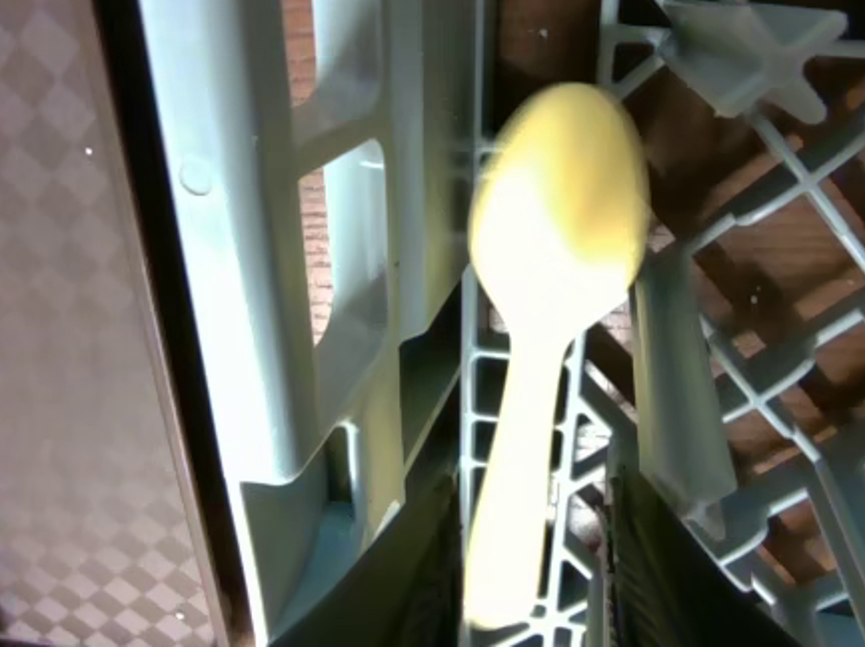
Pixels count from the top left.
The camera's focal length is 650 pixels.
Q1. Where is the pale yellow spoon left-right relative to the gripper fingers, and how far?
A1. right 0.7 cm

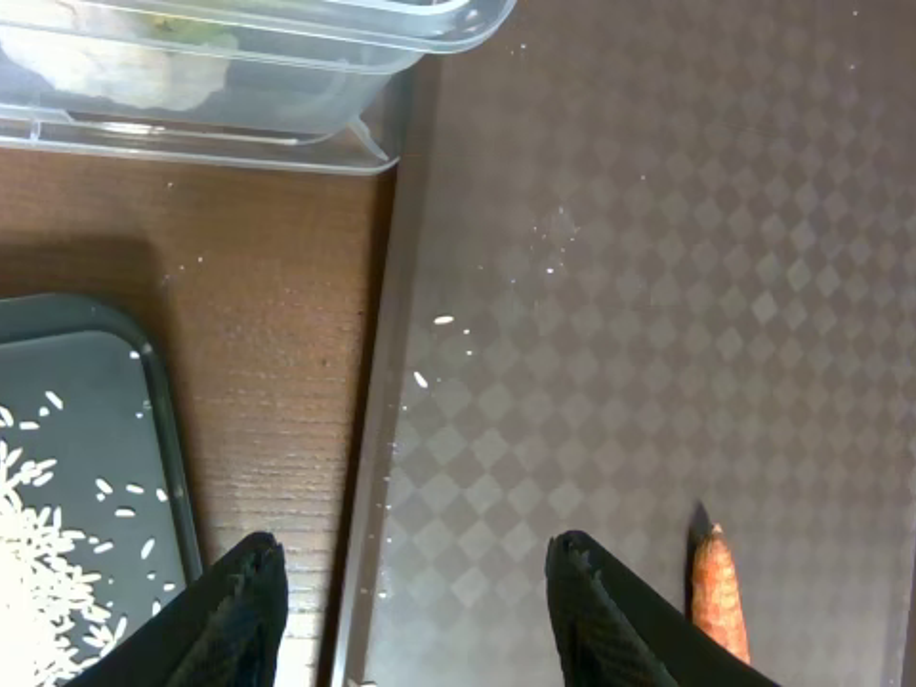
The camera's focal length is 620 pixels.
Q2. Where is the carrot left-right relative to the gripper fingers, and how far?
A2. right 12.4 cm

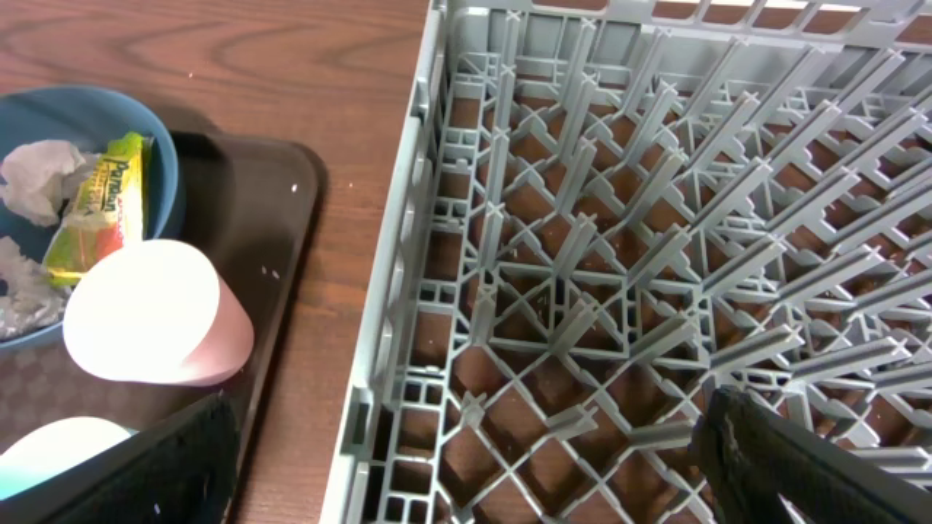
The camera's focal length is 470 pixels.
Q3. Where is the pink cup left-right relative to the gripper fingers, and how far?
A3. left 15.7 cm

